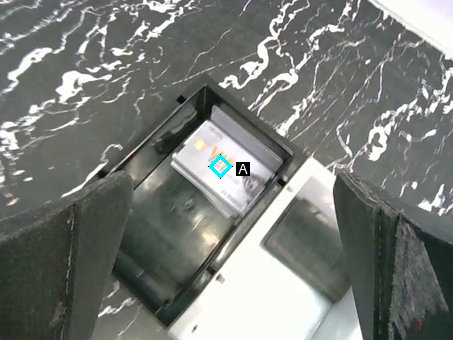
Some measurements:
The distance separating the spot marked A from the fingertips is 20.1 centimetres.
